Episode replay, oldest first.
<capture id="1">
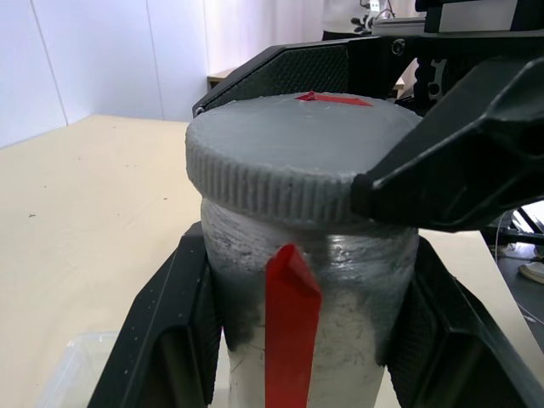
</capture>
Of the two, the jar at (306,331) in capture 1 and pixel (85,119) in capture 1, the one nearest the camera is the jar at (306,331) in capture 1.
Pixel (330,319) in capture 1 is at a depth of 6.1 centimetres.
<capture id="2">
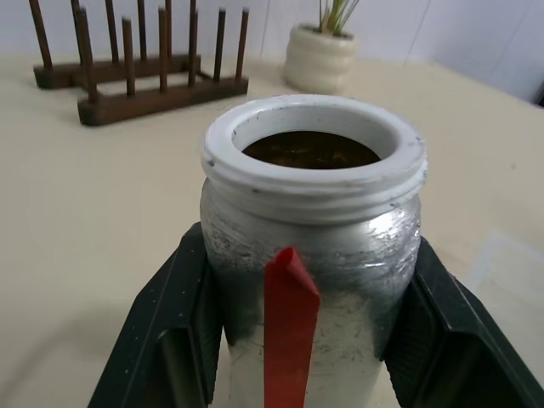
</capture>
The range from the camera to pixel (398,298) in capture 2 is 6.5 centimetres.
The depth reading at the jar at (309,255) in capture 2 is 5.7 centimetres.
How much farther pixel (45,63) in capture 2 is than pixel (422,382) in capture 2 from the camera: 26.0 centimetres.
